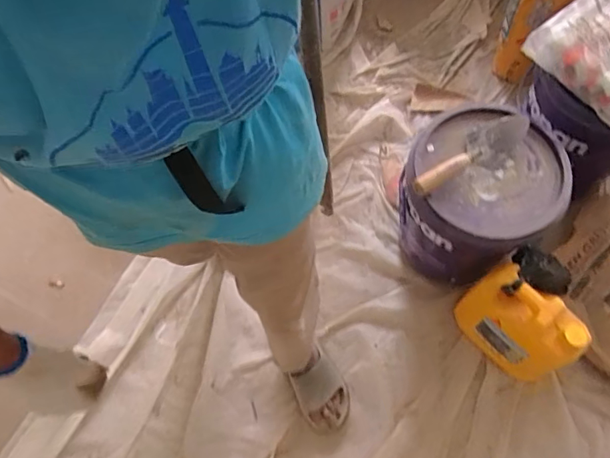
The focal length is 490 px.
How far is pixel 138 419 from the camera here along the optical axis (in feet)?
3.73

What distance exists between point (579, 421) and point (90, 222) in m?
1.05

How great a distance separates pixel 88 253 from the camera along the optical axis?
4.270 ft

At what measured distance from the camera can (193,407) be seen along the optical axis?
1.12 m

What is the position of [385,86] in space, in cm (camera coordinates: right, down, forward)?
(23.6, -41.7, 142.0)

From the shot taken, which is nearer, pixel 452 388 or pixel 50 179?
pixel 50 179

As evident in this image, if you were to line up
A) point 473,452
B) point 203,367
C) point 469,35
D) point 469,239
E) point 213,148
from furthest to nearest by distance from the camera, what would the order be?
point 469,35
point 203,367
point 473,452
point 469,239
point 213,148

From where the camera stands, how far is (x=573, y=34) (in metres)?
0.93

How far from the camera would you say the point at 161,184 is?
17.18 inches

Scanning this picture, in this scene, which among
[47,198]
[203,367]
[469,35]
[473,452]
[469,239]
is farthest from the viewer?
[469,35]

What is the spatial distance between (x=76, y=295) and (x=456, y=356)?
0.96 m

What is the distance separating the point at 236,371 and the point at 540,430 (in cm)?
68.6

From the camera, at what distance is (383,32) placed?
1.48 metres

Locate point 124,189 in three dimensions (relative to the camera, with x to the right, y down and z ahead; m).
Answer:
(-0.165, -0.036, 0.449)

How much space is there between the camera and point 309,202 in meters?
0.60

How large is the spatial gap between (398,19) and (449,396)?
109.7 centimetres

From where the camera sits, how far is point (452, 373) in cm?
111.4

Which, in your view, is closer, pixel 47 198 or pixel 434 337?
pixel 47 198

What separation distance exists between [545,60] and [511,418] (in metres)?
0.76

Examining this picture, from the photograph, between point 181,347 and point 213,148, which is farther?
point 181,347

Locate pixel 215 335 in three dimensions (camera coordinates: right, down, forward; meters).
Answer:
(-0.216, 0.257, 1.179)

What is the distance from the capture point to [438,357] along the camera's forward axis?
3.715ft

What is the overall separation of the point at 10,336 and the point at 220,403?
671mm
